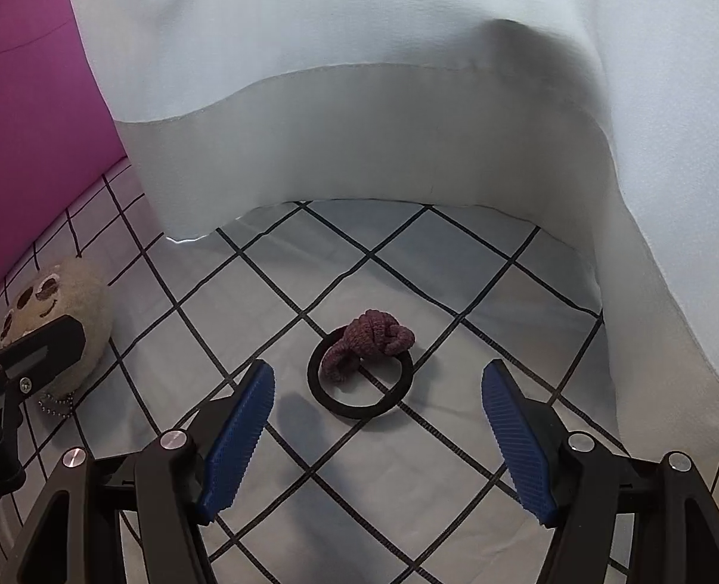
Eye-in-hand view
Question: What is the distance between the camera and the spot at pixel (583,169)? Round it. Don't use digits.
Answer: eleven centimetres

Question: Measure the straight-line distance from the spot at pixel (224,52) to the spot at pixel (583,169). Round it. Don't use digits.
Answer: fourteen centimetres

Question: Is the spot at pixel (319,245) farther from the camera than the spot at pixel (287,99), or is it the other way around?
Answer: the spot at pixel (319,245)

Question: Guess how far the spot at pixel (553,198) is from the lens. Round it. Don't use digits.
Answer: fourteen centimetres

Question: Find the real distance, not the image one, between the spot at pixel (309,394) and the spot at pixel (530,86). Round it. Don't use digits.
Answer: fourteen centimetres

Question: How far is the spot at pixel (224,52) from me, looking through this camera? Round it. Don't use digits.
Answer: eleven centimetres

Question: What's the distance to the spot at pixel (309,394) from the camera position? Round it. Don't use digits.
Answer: thirteen centimetres

